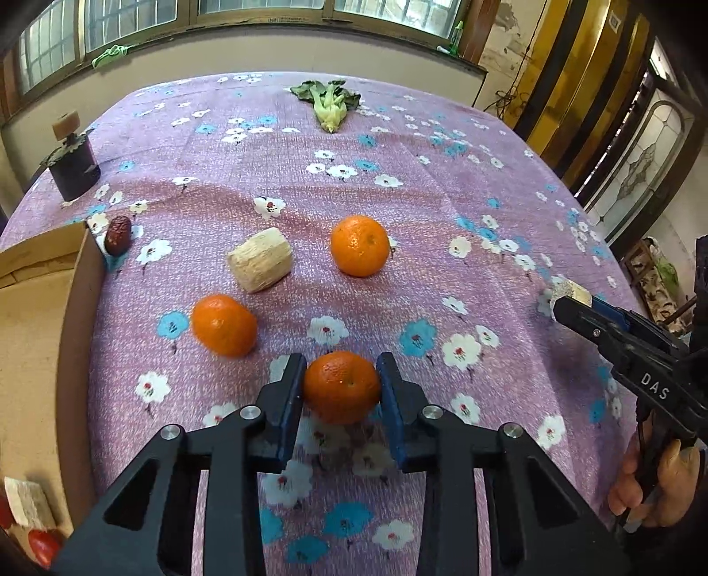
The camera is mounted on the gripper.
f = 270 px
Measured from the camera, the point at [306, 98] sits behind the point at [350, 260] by 174 mm.
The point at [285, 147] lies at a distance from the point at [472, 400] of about 270 mm.
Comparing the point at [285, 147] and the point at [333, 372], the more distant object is the point at [285, 147].
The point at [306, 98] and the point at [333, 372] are 392 mm apart.
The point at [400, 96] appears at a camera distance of 427 mm.
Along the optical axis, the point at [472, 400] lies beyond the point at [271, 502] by 43 mm.
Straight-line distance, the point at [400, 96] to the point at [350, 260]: 466 mm.
